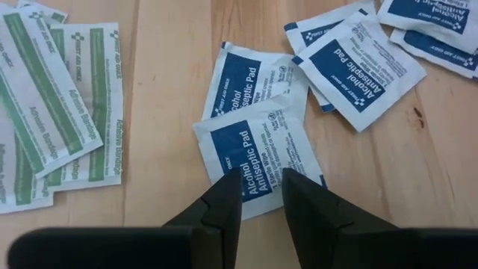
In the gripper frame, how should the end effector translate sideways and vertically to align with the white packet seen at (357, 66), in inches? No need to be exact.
Right by 2 in; up by 2 in
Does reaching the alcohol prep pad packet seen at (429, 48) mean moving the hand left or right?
Right
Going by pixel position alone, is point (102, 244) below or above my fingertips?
Below
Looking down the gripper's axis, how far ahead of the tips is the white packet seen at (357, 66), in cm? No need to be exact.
3 cm
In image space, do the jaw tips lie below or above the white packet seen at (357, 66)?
Below
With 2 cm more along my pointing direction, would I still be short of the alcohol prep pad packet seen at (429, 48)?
Yep
